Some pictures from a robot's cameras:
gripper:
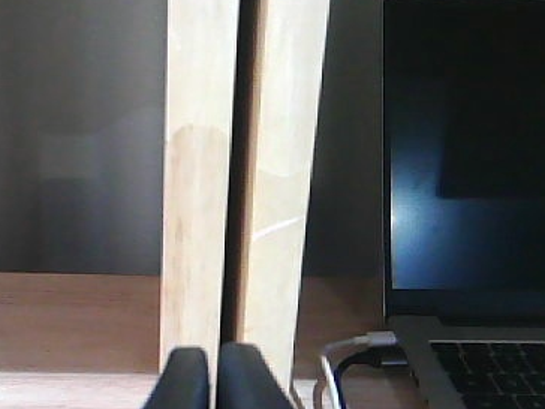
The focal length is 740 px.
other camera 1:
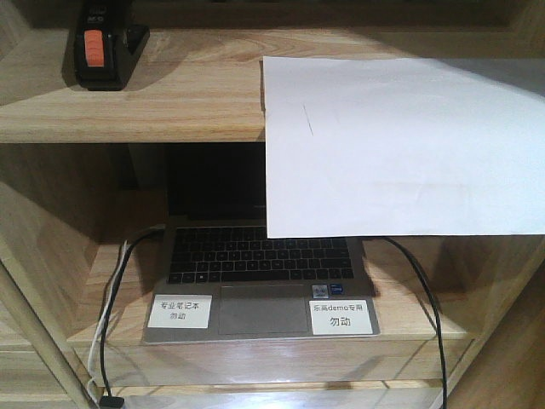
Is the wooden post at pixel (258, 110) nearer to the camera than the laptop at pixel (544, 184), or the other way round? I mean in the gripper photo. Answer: The wooden post.
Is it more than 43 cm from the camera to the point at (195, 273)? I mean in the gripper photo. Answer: No.
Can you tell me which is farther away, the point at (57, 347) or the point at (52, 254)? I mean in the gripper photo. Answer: The point at (52, 254).
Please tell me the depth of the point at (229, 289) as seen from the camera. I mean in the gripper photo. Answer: 22.6 cm.
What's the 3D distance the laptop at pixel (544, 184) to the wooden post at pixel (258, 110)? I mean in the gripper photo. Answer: 33.6 cm.
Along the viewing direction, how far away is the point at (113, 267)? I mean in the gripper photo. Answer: 58.2 cm.
